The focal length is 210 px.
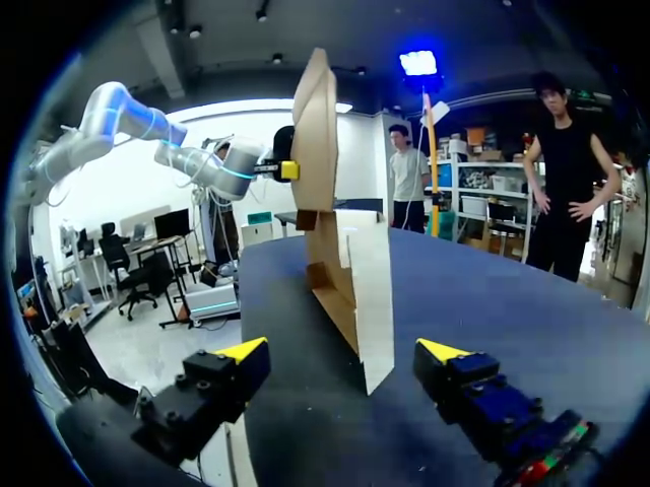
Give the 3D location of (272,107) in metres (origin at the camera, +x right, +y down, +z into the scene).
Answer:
(-1.036, -2.373, 2.533)

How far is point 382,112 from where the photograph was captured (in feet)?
10.584

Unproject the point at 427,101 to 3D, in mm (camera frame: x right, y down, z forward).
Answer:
(553, -1009, 988)

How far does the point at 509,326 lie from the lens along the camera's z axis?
0.724 feet

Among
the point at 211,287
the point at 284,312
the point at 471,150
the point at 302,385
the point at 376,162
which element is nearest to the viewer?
the point at 302,385

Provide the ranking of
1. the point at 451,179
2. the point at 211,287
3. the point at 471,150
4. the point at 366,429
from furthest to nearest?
the point at 451,179, the point at 471,150, the point at 211,287, the point at 366,429

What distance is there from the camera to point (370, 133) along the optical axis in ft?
11.645

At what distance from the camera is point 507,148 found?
1644mm

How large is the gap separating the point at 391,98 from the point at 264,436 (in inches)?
173.27

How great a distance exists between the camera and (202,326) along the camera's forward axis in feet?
4.890

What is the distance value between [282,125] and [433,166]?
2.788 metres

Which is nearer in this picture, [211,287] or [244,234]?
[211,287]

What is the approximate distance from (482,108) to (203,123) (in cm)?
433.5

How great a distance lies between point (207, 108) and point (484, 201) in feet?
13.212

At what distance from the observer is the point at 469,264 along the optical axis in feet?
1.557

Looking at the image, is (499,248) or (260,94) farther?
(260,94)

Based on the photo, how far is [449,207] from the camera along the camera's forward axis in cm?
282.4

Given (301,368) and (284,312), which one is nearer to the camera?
(301,368)

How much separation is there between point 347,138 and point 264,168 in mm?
3671

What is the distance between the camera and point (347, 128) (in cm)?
334.2

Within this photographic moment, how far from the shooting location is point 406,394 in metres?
0.158

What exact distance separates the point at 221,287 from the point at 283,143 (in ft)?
4.889

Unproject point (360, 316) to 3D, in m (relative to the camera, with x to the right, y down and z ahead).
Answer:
(0.015, 0.041, 0.154)
